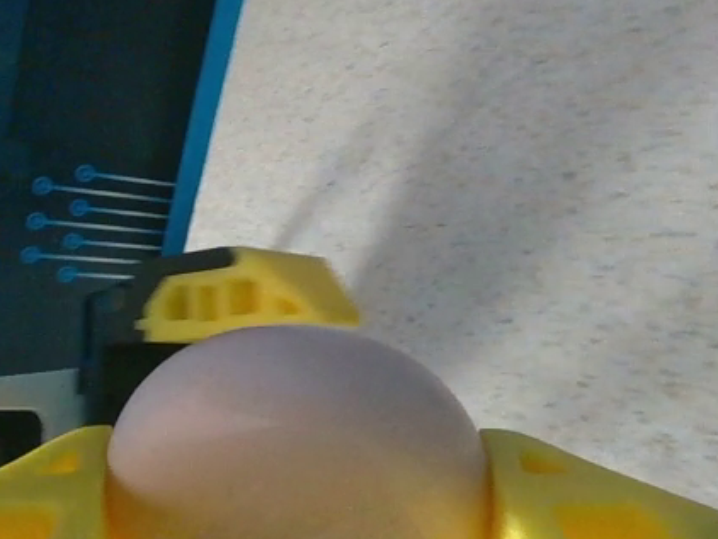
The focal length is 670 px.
What distance is point column 533, row 133 from the camera at, in centimeters? A rough figure will do. Leave out the unit. 33
Quick one: point column 351, row 187 or the case at column 295, row 475, which is farther out from the camera? point column 351, row 187
Which is more close to camera, point column 266, row 238 or point column 528, row 529? point column 528, row 529
How far off is point column 662, row 495 from whoever took this picture, in centimeters? A rough figure will do. Leave out the unit. 8
What's the depth to point column 531, row 278, in centimeters? A rough figure will do. Leave out the unit. 33
How far is the case at column 295, row 475 to point column 266, row 238, in centimeters? A rough figure will do. Leave out the unit. 45
From point column 351, row 187, how far is point column 531, row 278, in centimeters? A rough figure will do. Leave out the unit. 15
